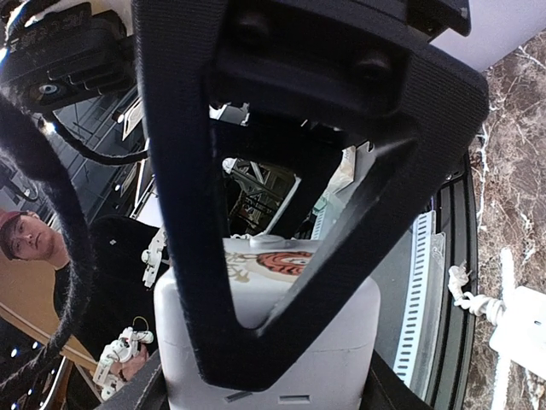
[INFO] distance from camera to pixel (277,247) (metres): 0.097
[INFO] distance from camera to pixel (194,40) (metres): 0.035
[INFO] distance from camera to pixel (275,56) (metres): 0.040
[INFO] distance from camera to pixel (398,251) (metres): 0.494
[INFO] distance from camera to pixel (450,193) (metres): 0.441
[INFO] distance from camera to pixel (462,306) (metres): 0.305
